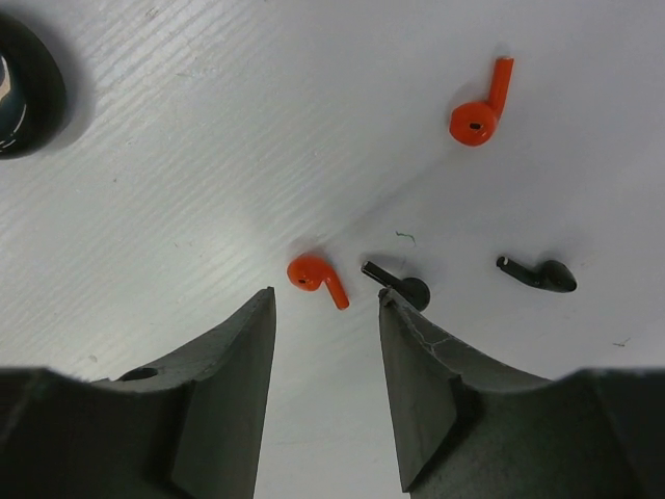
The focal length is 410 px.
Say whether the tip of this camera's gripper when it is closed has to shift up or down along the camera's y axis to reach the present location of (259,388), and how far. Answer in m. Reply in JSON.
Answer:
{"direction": "down", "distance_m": 0.021}

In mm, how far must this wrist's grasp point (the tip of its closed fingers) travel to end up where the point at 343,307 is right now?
31

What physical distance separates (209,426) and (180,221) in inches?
4.61

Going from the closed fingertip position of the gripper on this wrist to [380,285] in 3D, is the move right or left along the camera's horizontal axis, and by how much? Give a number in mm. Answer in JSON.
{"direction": "right", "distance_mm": 23}

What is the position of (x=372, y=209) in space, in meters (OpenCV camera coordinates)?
(0.016, -0.017, 0.167)

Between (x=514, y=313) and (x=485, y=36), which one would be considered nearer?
(x=485, y=36)

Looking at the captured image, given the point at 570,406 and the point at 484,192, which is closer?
the point at 570,406

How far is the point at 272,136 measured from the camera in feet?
0.51

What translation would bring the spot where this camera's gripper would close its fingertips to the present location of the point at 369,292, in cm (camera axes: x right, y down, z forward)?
(1.8, 0.2, 3.3)

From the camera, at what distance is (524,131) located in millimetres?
155

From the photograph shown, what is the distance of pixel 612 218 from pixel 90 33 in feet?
0.70

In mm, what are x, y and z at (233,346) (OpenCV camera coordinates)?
(-22, 21, 90)

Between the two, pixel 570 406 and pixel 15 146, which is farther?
pixel 15 146

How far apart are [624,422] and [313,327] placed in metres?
0.16

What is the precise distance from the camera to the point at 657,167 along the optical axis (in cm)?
16.2

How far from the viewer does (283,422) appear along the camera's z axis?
0.700ft

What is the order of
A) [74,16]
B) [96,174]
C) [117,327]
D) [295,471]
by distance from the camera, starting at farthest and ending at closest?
[295,471] → [117,327] → [96,174] → [74,16]

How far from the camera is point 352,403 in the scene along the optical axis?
0.686 ft

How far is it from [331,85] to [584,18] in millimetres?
91

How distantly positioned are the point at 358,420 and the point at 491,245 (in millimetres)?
114

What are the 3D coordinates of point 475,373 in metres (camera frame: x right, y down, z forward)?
(0.026, 0.022, 0.074)

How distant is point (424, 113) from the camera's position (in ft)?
0.50

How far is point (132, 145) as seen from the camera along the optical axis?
155 mm

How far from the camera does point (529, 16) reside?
0.457 ft

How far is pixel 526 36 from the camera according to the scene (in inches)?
5.59

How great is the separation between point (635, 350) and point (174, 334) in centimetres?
22.5

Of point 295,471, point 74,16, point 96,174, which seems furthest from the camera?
point 295,471
